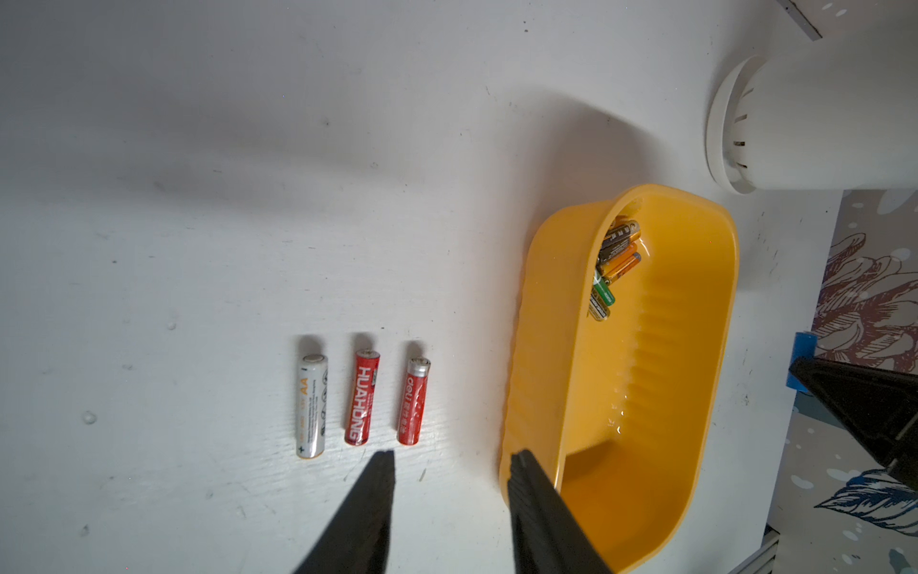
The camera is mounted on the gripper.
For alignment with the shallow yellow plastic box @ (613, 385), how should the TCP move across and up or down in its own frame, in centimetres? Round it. The gripper should go 14 cm to the right and 12 cm down.
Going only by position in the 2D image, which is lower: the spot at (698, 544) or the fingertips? In the 2D image, the spot at (698, 544) appears lower than the fingertips.
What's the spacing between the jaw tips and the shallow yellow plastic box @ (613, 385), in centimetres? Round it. Close to 24 cm.
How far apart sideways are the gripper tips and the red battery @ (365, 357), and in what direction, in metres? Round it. It comes to 0.05 m to the left.
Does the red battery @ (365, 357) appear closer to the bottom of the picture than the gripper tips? No.
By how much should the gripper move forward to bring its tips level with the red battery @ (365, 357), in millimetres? Roughly 74 mm.
